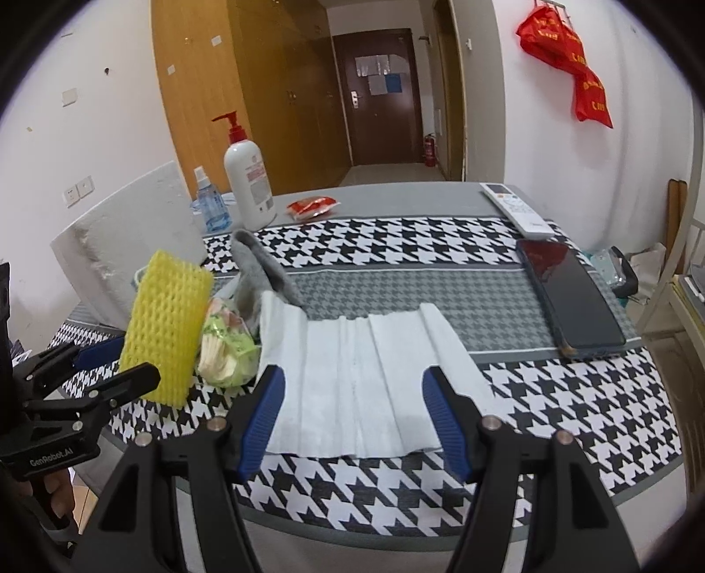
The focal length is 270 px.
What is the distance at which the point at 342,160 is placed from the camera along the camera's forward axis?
3.034m

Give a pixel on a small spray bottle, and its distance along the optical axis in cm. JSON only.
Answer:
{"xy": [209, 206], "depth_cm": 42.1}

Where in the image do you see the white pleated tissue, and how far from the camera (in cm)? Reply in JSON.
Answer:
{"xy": [361, 378], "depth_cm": 18.2}

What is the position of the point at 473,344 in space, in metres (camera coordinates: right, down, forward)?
(0.091, 0.034, 0.188)

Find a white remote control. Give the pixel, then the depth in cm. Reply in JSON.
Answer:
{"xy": [515, 209], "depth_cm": 31.0}

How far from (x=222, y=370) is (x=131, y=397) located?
7.0 cm

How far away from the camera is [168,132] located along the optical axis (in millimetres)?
1147

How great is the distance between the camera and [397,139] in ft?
10.521

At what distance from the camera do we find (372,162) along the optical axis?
3.507 m

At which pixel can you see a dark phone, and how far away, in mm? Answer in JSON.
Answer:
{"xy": [568, 295], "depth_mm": 190}

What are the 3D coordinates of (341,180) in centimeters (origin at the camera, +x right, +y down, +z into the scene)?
(-13.8, -144.5, 303.2)

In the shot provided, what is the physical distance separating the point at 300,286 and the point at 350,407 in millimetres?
147

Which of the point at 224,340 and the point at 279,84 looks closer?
the point at 224,340

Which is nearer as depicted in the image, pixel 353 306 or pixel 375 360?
pixel 375 360

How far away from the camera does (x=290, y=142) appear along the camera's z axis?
1.665 metres

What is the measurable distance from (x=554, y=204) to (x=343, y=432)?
58.85 inches

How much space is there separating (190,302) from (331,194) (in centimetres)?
36.3

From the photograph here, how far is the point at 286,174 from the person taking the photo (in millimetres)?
1655

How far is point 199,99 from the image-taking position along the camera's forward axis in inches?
40.66

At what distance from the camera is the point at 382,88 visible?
107.97 inches

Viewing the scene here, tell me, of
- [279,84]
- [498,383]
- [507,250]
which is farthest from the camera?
[279,84]
